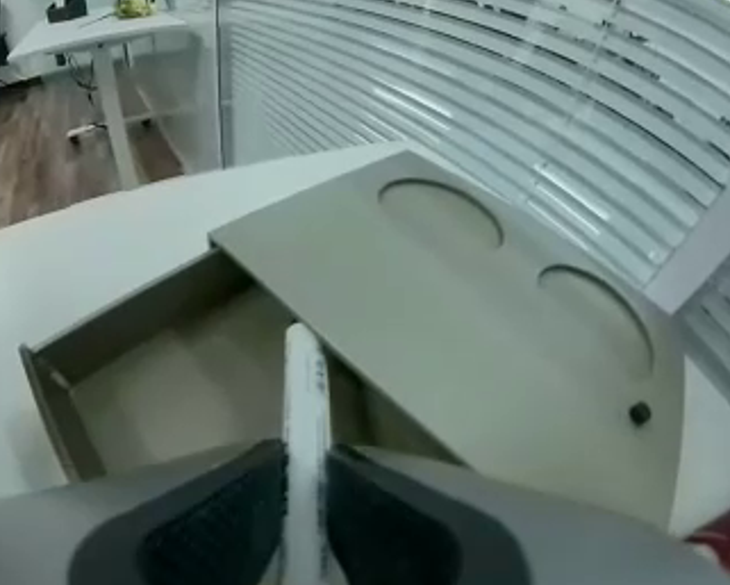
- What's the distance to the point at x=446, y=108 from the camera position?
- Approx. 38 cm
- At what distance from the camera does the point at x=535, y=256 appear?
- Approx. 20 cm
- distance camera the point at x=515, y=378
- Approx. 13 cm
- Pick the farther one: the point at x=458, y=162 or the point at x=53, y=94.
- The point at x=53, y=94
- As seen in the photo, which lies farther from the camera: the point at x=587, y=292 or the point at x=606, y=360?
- The point at x=587, y=292
